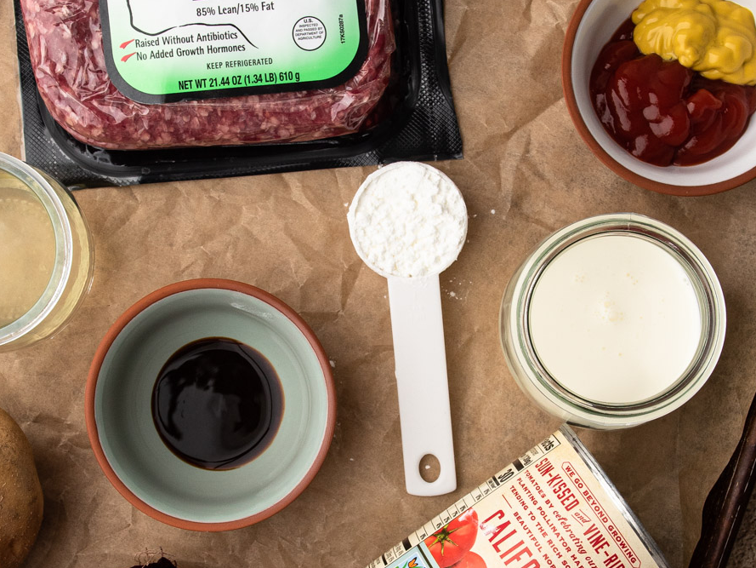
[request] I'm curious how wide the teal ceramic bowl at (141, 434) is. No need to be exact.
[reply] I'd estimate 92mm.
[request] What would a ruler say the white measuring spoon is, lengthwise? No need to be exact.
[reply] Approximately 123mm.
